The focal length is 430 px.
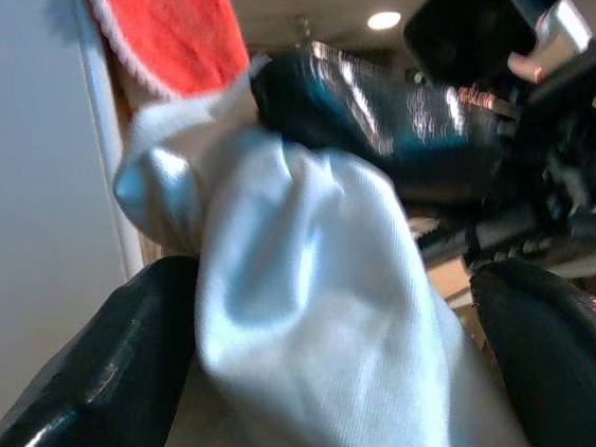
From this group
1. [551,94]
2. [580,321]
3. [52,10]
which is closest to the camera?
[580,321]

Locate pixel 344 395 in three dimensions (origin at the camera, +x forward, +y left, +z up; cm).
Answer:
(6.3, -0.7, -2.5)

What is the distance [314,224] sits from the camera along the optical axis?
0.075 m

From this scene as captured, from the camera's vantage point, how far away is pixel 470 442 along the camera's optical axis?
0.235ft

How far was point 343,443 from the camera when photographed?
6.0cm

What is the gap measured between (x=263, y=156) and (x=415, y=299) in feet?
0.121

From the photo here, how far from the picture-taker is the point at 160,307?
0.245 ft

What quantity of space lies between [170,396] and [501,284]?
0.221 ft

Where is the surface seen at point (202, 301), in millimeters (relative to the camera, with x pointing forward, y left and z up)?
(72, 16, -13)

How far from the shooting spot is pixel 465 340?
3.17 inches

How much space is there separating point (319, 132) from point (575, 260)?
0.300 feet

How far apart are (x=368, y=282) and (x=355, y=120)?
1.22 inches

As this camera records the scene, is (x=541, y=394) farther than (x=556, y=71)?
No

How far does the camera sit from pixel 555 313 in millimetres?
70

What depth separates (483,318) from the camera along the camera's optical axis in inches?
3.57

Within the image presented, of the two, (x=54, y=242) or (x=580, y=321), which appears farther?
(x=54, y=242)

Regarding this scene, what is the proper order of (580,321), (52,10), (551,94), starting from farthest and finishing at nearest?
1. (52,10)
2. (551,94)
3. (580,321)

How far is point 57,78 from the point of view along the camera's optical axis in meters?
0.261

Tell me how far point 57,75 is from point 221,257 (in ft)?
0.809

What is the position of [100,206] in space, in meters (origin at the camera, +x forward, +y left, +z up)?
(0.283, 0.128, 0.011)

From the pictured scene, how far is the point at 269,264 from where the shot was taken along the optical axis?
0.239ft

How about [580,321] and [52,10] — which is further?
[52,10]

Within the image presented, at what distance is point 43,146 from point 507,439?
28.2cm
